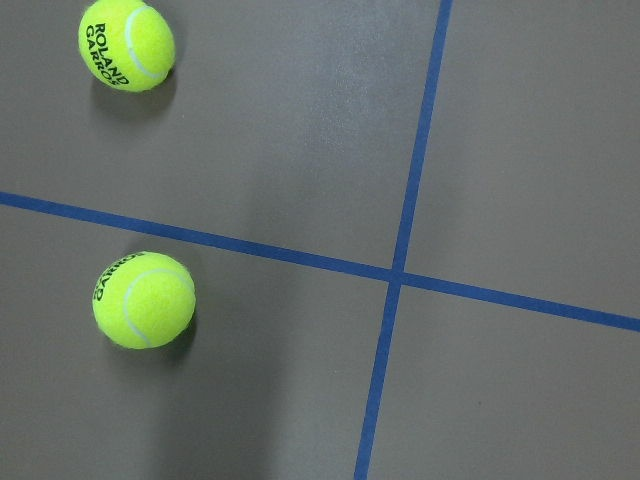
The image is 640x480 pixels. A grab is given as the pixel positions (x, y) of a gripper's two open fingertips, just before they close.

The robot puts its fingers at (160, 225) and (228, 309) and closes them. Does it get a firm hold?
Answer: No

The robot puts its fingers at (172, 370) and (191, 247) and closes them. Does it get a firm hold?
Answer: No

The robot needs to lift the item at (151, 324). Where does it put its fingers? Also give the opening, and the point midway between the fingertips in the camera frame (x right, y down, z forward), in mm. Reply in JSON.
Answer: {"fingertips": [[149, 238], [149, 362]], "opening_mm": 88, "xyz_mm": [-122, 44, 330]}

